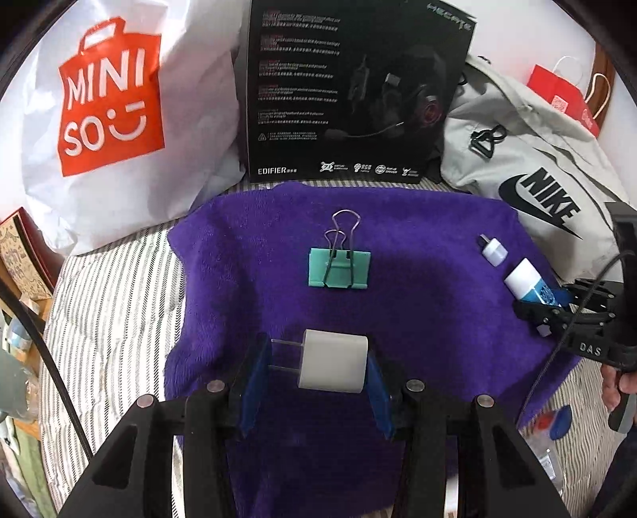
At which pixel can you see a small cap, and how far away, in millimetres? It may not be in the frame, in which case answer unknown. (493, 250), 195 mm
Find a charger plug. Give the pixel, then the depth in millimetres. It may not be in the frame, in which case answer unknown. (333, 366), 95 mm
Does this frame include the towel? Yes or no? yes
